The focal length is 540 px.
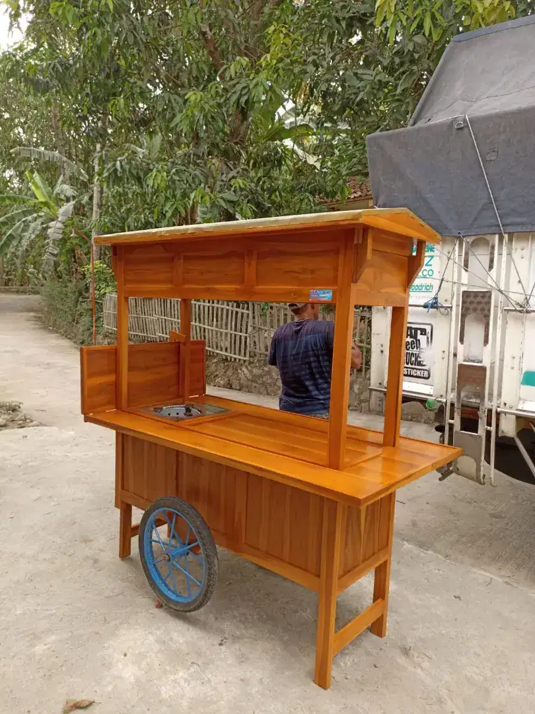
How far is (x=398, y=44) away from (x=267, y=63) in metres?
1.91

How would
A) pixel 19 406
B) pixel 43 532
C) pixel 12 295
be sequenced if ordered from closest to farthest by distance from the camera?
pixel 43 532
pixel 19 406
pixel 12 295

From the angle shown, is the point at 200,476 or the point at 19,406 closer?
the point at 200,476

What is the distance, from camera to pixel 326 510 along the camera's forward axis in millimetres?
2703

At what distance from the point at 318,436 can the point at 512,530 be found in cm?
248

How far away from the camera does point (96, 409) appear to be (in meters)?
3.66

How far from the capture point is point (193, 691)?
8.90 ft

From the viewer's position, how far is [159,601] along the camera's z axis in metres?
3.48

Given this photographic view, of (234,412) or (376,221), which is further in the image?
(234,412)

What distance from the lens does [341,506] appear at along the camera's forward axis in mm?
2631

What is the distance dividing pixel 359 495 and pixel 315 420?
1.38 meters

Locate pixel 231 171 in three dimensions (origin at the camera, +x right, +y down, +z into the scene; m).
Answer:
(-0.61, -3.16, 9.27)

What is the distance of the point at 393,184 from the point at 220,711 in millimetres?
3642

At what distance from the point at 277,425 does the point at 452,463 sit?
1.36 meters

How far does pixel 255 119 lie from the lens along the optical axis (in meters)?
9.31

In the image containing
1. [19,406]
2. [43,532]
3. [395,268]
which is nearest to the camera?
[395,268]

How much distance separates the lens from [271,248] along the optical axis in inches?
112

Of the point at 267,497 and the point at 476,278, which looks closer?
the point at 267,497

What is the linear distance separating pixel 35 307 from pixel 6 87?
33.3 feet

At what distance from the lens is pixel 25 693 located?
2.68 meters

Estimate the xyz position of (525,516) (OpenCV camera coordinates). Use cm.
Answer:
(238, 147, 502)

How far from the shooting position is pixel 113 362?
3.73 metres

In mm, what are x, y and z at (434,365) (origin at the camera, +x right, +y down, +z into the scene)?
(1231, 61, 4016)
